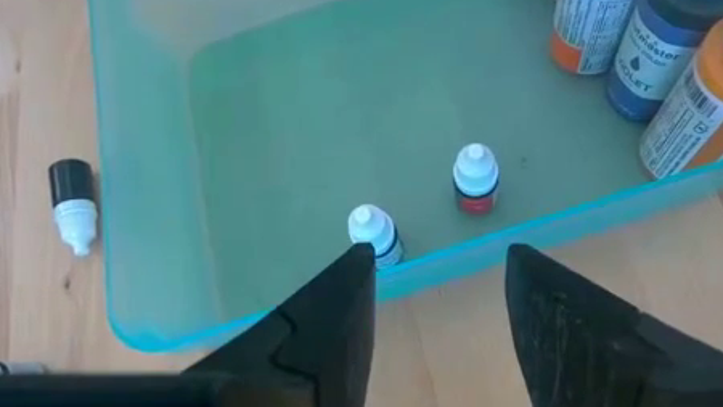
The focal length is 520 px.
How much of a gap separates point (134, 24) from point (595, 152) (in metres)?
0.228

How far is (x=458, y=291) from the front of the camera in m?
0.222

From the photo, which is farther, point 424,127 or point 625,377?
point 424,127

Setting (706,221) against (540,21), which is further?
(540,21)

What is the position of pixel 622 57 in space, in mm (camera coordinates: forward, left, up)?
(208, -109, 61)

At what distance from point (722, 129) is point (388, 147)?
0.138m

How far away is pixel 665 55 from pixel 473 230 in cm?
10.2

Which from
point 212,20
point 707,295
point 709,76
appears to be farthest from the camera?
point 212,20

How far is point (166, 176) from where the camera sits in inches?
9.96

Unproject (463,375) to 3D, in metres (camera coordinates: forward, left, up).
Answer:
(0.210, -0.042, -0.069)

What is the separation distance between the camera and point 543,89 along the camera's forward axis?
0.244 metres

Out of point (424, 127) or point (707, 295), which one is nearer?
point (707, 295)

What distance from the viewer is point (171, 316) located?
0.700 feet

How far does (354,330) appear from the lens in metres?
0.076

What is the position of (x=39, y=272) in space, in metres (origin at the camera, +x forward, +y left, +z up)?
(0.266, 0.158, -0.034)

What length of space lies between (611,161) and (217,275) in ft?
0.613

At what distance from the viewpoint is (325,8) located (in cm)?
28.8

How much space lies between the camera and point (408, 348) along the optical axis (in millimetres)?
218

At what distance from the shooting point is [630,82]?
20.9 centimetres

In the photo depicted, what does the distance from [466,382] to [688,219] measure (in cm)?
11.6

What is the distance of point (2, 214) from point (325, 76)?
7.25 inches

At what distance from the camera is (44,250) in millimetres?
270

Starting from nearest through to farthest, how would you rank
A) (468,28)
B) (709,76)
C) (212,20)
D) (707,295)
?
(709,76)
(707,295)
(468,28)
(212,20)
